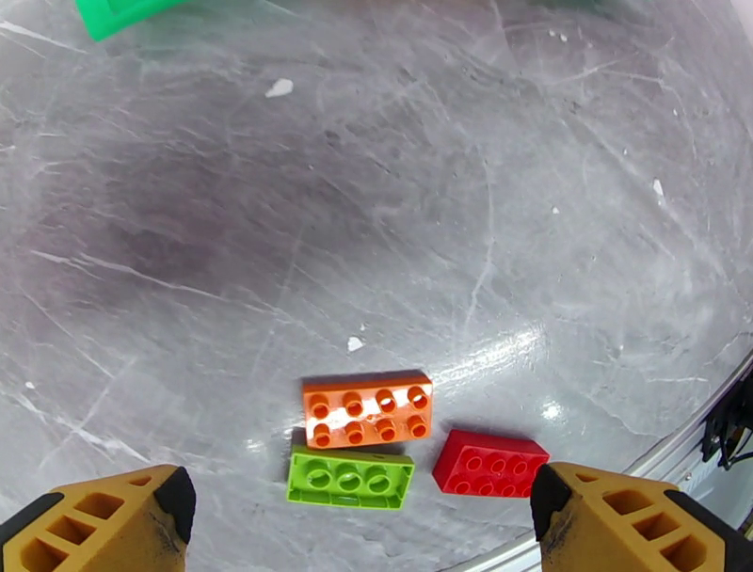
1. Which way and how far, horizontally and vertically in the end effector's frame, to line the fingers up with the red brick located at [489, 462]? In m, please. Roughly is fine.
0.07 m right; 0.08 m down
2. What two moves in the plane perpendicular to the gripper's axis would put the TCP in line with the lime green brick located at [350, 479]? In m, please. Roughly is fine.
0.01 m left; 0.09 m down
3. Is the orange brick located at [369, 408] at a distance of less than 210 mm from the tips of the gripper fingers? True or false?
true
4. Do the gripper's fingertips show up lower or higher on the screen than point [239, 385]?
lower
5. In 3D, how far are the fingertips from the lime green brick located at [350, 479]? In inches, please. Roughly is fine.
5 in
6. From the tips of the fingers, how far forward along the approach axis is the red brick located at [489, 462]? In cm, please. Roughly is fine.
7 cm
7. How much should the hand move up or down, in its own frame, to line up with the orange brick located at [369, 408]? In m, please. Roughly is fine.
0.05 m down
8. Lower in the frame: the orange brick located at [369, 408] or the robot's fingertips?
the robot's fingertips
